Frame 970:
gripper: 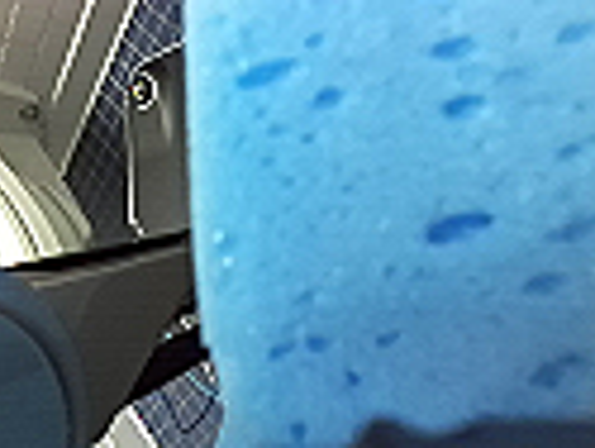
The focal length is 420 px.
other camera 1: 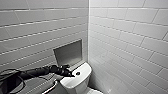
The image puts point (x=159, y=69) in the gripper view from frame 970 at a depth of 621 mm.
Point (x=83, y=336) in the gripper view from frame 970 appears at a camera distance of 176 mm.
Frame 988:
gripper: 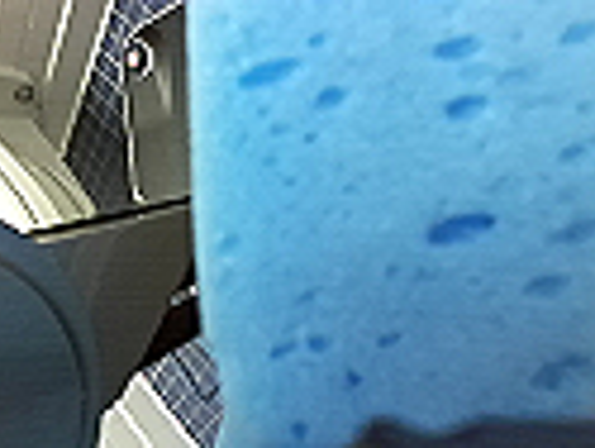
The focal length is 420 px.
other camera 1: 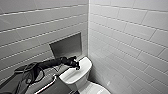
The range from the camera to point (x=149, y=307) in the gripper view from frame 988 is 197 mm.
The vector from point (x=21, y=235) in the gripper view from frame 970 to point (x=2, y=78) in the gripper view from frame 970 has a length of 428 mm.
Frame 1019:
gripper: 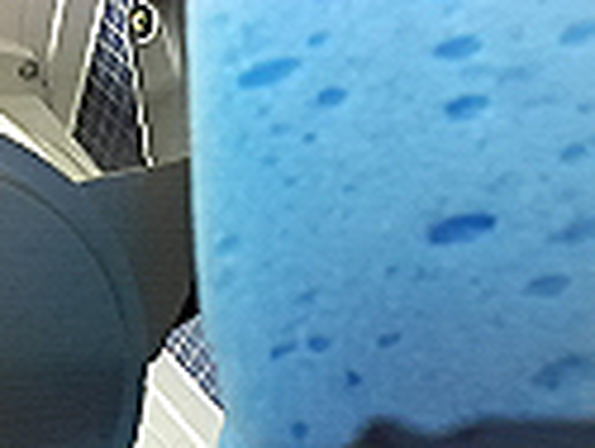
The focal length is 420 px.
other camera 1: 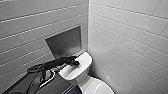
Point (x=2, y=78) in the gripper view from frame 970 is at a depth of 835 mm.
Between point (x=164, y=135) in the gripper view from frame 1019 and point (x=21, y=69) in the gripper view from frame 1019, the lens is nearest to point (x=164, y=135) in the gripper view from frame 1019.
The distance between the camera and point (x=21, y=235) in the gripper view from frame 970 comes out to 642 mm.
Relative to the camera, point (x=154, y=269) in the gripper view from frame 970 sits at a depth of 217 mm.
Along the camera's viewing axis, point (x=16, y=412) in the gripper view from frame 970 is 129 mm out.
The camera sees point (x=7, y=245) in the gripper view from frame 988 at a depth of 116 mm.
